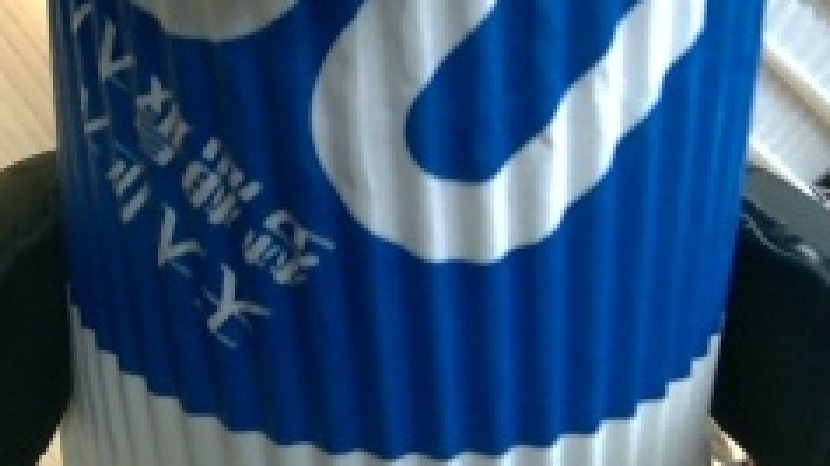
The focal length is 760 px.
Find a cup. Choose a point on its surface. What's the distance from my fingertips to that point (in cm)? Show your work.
Where the fingertips would meet: at (369, 194), depth ≈ 11.2 cm
Cup: at (393, 257), depth ≈ 5.3 cm
Forward = object depth − fingertip depth = 5.3 − 11.2 = -5.9 cm
Right of the fingertips ≈ -0.3 cm
Down from the fingertips ≈ 0.1 cm
Distance = √(forward² + right² + down²) = √((-5.9)² + (-0.3)² + 0.1²) = 5.9 cm
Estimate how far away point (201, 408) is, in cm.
6.1
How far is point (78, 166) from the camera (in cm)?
6.5
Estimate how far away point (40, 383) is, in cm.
7.3
